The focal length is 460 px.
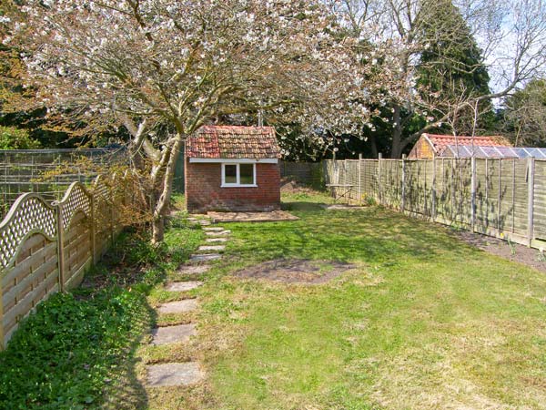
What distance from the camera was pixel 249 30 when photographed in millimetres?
7879

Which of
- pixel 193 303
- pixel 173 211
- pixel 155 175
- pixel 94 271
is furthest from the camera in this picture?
pixel 173 211

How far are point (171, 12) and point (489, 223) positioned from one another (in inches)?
323

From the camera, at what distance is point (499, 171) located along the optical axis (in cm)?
1036

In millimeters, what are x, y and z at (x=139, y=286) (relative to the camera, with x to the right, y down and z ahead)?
(-1845, 1127, 6422)

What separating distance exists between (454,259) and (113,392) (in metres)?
6.70

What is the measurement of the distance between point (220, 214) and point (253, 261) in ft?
23.3

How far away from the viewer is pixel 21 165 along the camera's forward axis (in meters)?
15.1

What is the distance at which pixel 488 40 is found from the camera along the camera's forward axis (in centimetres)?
2605

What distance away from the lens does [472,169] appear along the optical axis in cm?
1139

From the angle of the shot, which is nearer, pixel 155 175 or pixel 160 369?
pixel 160 369

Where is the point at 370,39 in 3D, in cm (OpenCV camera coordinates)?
(250, -422, 1186)

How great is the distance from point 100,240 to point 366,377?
581 cm

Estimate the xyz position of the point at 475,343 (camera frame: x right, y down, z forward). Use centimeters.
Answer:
(199, 137, 457)

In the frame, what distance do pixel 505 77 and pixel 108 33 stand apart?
2482 cm

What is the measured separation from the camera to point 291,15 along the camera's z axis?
9086 mm

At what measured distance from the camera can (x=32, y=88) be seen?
12195 mm

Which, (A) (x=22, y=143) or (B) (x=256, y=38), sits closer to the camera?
(B) (x=256, y=38)

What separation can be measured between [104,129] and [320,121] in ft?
15.9

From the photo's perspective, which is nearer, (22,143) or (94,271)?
(94,271)

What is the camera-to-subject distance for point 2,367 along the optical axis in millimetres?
3607

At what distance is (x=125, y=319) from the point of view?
16.7ft

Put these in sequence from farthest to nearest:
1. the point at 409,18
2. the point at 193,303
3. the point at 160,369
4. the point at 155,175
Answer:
the point at 409,18 → the point at 155,175 → the point at 193,303 → the point at 160,369
